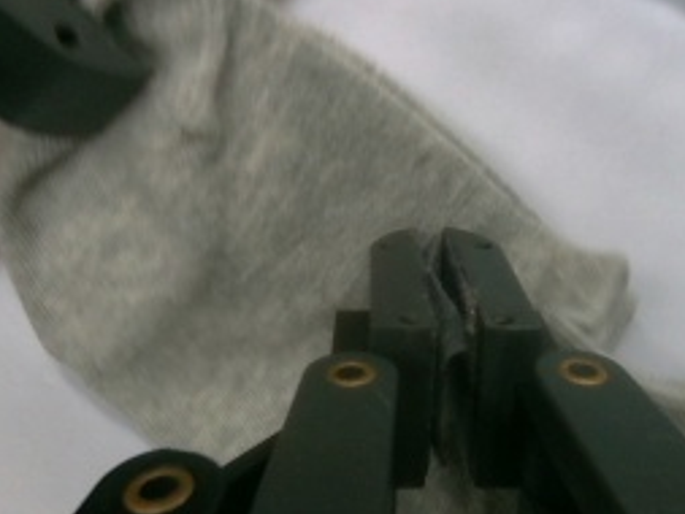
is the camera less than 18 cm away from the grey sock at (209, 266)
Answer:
yes
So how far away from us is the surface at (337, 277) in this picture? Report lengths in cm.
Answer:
9.8 cm
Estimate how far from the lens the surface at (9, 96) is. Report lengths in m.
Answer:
0.074 m
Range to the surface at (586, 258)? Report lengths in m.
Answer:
0.104 m
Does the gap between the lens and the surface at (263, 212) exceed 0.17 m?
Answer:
no
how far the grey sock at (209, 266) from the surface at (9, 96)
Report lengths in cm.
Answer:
3.8 cm
